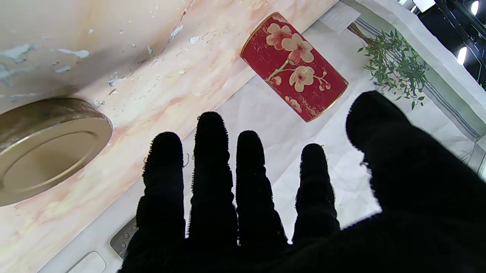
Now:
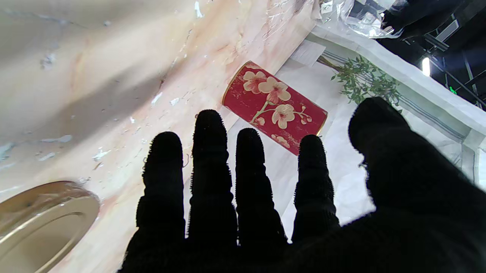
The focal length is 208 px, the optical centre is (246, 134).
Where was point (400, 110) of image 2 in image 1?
[421, 98]
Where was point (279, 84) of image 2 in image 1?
[304, 43]
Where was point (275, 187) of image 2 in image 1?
[277, 151]
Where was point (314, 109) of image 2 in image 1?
[335, 76]
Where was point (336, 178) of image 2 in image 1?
[340, 153]
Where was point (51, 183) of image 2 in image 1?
[67, 98]
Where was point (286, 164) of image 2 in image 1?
[294, 128]
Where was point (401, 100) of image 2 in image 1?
[426, 87]
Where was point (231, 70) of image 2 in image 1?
[256, 18]
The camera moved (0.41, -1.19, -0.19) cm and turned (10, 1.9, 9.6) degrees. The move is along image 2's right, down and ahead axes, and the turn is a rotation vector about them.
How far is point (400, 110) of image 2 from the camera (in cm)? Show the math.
Match in image 1: (421, 98)
Lens distortion: small
Without the rotation = (421, 98) rotated by (-10, -1.9, -9.6) degrees = (400, 108)
Parallax in y = 108 - 110 = -2 px, too small to triangulate
Depth: about 79.9 cm
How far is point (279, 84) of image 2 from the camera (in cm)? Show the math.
Match in image 1: (304, 43)
Lens distortion: small
Without the rotation = (304, 43) rotated by (-10, -1.9, -9.6) degrees = (281, 77)
Parallax in y = 77 - 84 = -7 px, too small to triangulate
Depth: about 36.1 cm
